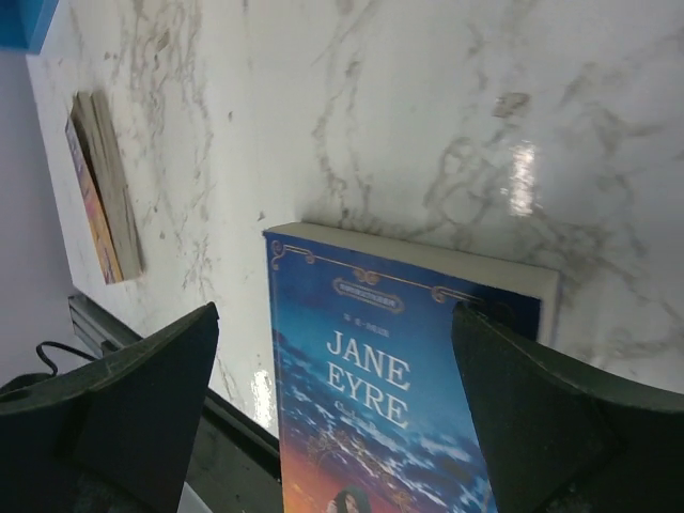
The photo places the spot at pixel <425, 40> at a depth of 16.6 centimetres.
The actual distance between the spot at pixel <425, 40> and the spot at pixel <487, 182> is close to 6.3 centimetres.
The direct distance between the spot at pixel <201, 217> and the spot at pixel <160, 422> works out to 24.9 centimetres.
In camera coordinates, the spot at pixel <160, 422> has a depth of 10.2 centimetres.
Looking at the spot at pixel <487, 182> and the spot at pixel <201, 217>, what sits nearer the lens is the spot at pixel <487, 182>.
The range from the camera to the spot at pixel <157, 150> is 36.3 centimetres.
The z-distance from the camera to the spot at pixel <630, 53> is 12.2 centimetres.
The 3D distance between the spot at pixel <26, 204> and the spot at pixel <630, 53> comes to 83.8 centimetres.
